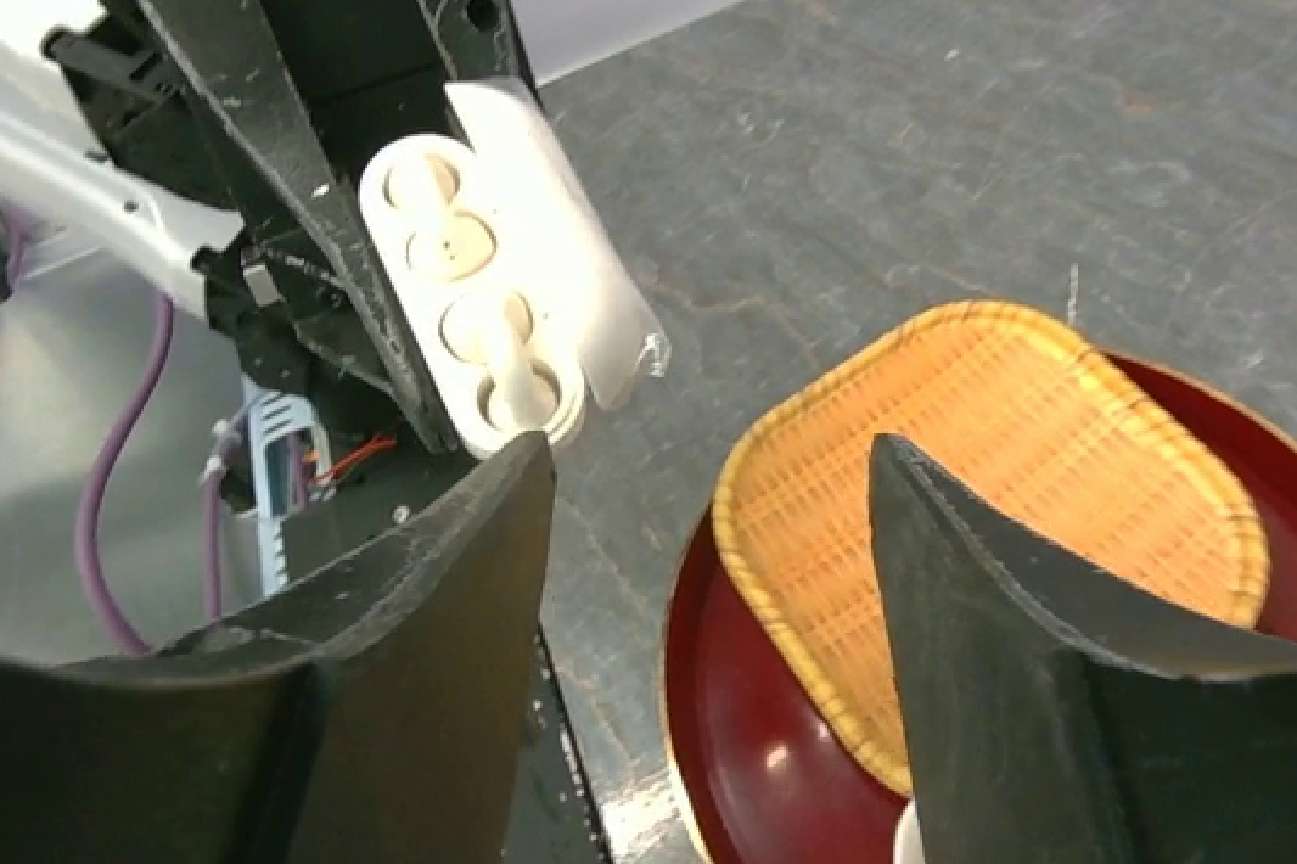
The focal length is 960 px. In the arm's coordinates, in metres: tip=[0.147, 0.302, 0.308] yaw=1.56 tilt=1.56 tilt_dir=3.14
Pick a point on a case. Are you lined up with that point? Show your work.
Case: pixel (497, 261)
Going straight down, the gripper lands at: (849, 846)
Error right in the picture ≈ -0.037 m
Error up in the picture ≈ 0.039 m
Picture right, in the arm's axes = (cos(yaw), sin(yaw)) = (cos(1.56), sin(1.56)) = (0.011, 1.000)
Picture up, in the arm's axes = (-sin(yaw), cos(yaw)) = (-1.000, 0.011)
Move = error right × picture right + error up × picture up = -0.037 × (0.011, 1.000) + 0.039 × (-1.000, 0.011) = (-0.039, -0.037) m
Target = tip + move = (0.147, 0.302) + (-0.039, -0.037) = (0.108, 0.265) m
Length of the move = √((-0.039)² + (-0.037)²) = 0.054 m
Lined up (within 0.02 m)? 0.054 ≥ 0.02, so no
